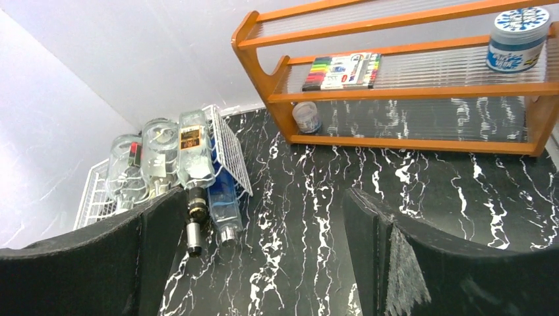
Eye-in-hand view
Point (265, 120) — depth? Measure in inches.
Around 32.7 inches.
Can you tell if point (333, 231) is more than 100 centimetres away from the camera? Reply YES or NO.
NO
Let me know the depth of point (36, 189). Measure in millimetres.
761 millimetres or so.
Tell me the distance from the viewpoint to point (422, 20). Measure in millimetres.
Its depth is about 369 millimetres.
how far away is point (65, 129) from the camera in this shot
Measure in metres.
0.844 metres, roughly.
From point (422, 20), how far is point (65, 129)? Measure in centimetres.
95.8 centimetres
